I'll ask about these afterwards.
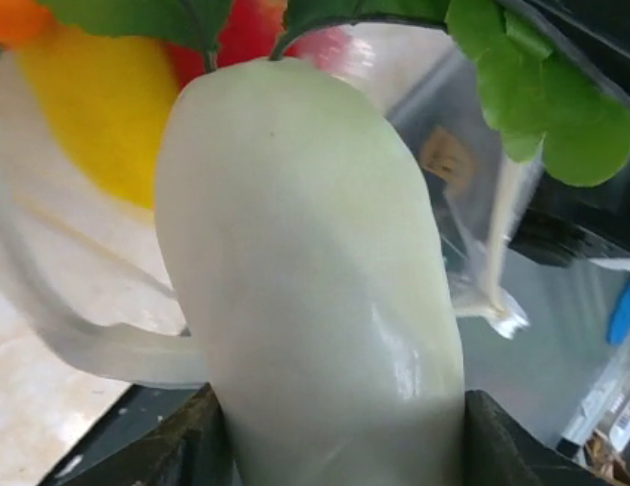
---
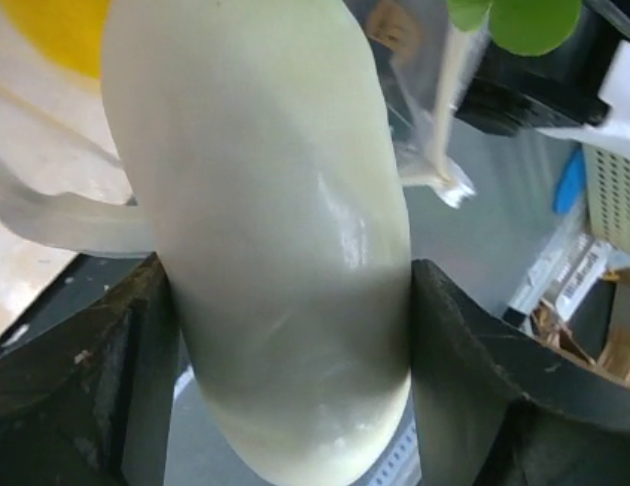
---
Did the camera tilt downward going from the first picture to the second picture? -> yes
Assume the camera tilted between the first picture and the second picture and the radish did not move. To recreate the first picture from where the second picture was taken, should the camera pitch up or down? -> up
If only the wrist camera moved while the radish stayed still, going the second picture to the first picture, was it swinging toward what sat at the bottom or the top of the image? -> the top
